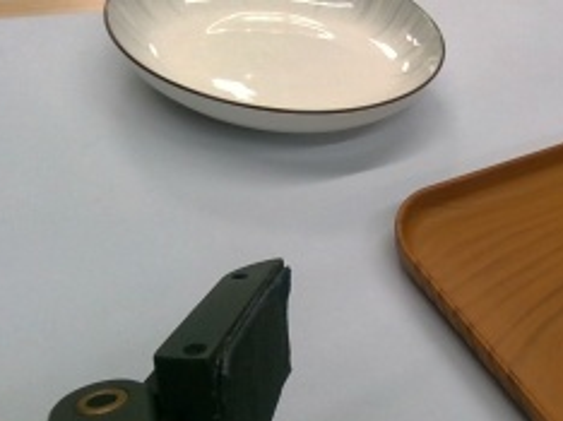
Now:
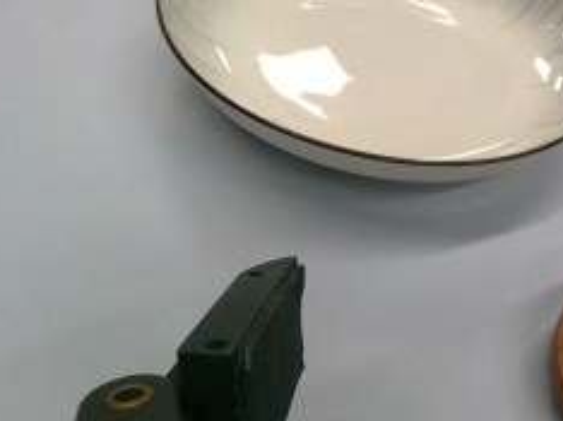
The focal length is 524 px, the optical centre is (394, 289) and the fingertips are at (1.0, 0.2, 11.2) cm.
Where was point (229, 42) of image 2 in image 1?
[159, 45]
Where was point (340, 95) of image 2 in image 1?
[249, 79]
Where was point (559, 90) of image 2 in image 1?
[407, 70]
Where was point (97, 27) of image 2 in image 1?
[54, 42]
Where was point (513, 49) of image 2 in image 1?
[377, 48]
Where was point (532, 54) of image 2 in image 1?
[390, 51]
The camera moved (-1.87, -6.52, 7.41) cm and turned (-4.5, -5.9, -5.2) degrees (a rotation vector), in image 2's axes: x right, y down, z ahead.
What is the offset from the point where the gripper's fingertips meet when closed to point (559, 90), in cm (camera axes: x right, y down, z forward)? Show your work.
Match in image 1: (407, 70)
Lens distortion: small
With the camera's turn undone = (407, 70) rotated by (4.5, 5.9, 5.2) degrees = (486, 22)
Shift in x = 486 - 559 = -73 px
Pixels from centre = 486 - 394 = 92 px
Depth = (focal length × move right - pixels from centre × move ahead) / shift = (524 × (-1.87) - 92 × 7.41) / (-73) = (-979.88 - 681.72) / (-73) = -1661.6 / (-73) = 22.8 cm
Right of the camera = (x - centre x) × depth / focal length = (559 - 394) × 22.8 / 524 = 7.2 cm
Down from the camera = (y - centre y) × depth / focal length = (90 - 289) × 22.8 / 524 = -8.7 cm
From the fingertips = (right, down, depth) - fingertips = (7.2, -8.7, 22.8) - (1.0, 0.2, 11.2) = (6.2, -8.9, 11.6) cm
If I closed now, would that point be between the fingertips? no
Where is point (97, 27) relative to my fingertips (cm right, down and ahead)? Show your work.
Match in image 1: (54, 42)
Lens distortion: small
With the camera's turn undone = (54, 42) rotated by (4.5, 5.9, 5.2) degrees = (138, -22)
Shift in y = -22 - 27 = -49 px
Pixels from centre = -22 - 289 = -311 px
Depth = (focal length × move down - pixels from centre × move ahead) / shift = (524 × (-6.52) - (-311) × 7.41) / (-49) = (-3416.48 - (-2304.51)) / (-49) = -1111.97 / (-49) = 22.7 cm
Right of the camera ≈ -13.0 cm
Down from the camera ≈ -11.5 cm
From the fingertips = (right, down, depth) - fingertips = (-13.0, -11.5, 22.7) - (1.0, 0.2, 11.2) = (-14.0, -11.7, 11.5) cm
If I closed now, would that point be between the fingertips? no
